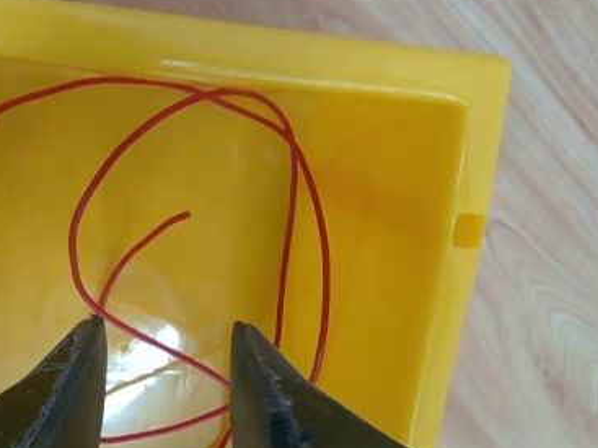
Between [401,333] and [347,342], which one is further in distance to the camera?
[347,342]

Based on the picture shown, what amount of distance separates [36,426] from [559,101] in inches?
8.51

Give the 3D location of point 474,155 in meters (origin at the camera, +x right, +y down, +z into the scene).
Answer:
(0.034, -0.013, 0.150)

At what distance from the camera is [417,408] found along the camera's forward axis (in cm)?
15.9

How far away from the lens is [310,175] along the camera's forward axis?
0.212 metres

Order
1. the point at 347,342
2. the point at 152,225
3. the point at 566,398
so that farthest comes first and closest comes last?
the point at 566,398 → the point at 152,225 → the point at 347,342

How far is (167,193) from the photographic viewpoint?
0.204 m

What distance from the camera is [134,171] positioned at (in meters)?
0.199

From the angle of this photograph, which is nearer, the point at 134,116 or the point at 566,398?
the point at 134,116

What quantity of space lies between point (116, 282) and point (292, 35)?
102 mm

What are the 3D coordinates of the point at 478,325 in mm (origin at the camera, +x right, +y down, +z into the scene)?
(61, 36, 259)

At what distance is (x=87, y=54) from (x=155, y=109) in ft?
0.266

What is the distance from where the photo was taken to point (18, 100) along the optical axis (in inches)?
7.10

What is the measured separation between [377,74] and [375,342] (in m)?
0.065

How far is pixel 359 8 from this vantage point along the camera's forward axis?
0.219 m

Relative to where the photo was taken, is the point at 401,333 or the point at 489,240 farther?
the point at 489,240

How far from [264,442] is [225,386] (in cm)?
13.4

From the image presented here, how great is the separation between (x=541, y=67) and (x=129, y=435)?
178 mm

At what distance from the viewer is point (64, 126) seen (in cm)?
18.9

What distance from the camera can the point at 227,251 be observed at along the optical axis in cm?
21.4

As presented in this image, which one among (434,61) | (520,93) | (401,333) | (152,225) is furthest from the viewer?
(520,93)

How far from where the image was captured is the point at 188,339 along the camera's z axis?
0.215 meters

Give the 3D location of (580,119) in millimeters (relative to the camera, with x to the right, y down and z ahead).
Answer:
(93, -35, 258)
